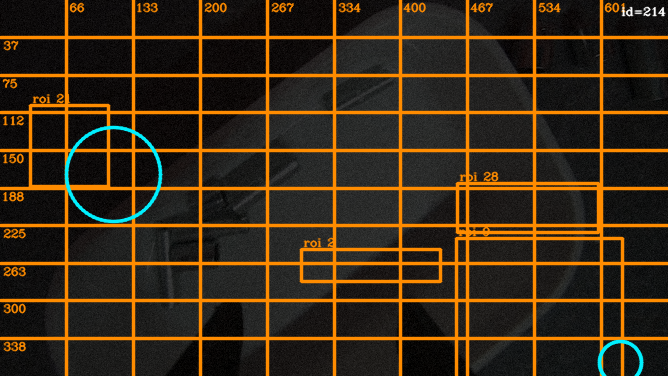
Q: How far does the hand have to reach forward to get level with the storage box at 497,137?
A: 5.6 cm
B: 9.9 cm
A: B
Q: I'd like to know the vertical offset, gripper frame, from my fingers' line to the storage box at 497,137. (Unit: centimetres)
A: 1.0 cm up
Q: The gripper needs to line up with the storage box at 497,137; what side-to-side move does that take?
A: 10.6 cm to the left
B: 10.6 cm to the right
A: B
